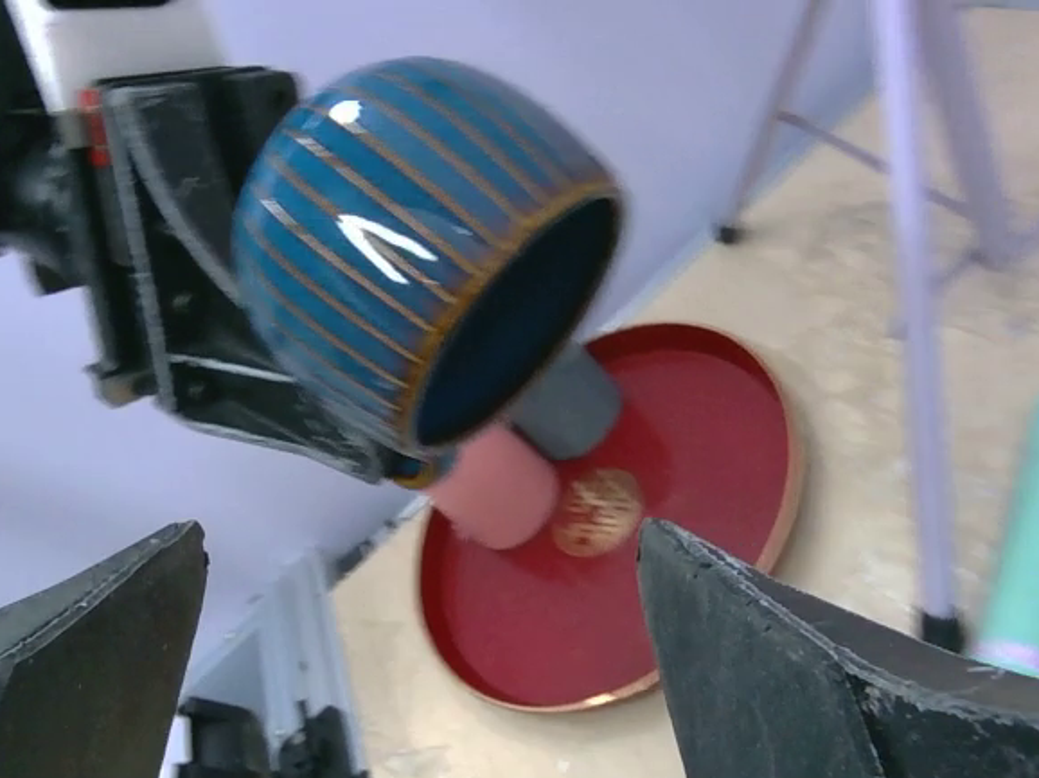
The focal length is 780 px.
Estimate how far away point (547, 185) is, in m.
0.15
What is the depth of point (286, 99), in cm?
22.7
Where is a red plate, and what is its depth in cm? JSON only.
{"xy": [532, 610], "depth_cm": 54.4}
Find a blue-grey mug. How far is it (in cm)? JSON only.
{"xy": [426, 216], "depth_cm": 14.9}
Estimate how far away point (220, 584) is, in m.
0.79
